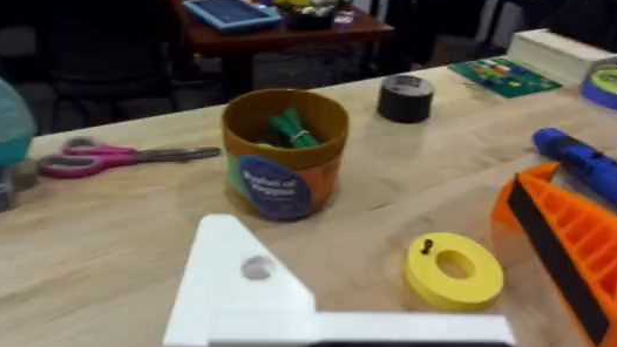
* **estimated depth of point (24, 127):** 48.1 centimeters
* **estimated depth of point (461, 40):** 238.3 centimeters
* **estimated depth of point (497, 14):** 256.8 centimeters
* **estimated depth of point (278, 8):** 152.5 centimeters
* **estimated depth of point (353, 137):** 62.5 centimeters
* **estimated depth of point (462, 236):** 46.3 centimeters
